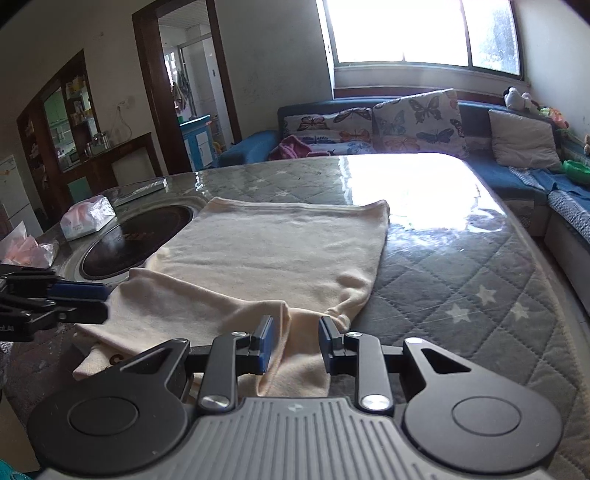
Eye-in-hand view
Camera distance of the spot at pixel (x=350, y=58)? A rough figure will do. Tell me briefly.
Its depth is about 2081 mm.

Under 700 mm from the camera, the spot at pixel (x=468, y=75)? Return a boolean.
false

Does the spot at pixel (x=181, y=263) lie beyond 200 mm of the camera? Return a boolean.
true

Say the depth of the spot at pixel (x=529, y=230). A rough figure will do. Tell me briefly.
Approximately 1108 mm.

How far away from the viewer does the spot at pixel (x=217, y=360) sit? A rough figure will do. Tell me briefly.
80 mm from the camera.

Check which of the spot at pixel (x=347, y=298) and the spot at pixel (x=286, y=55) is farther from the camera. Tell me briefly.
That would be the spot at pixel (x=286, y=55).

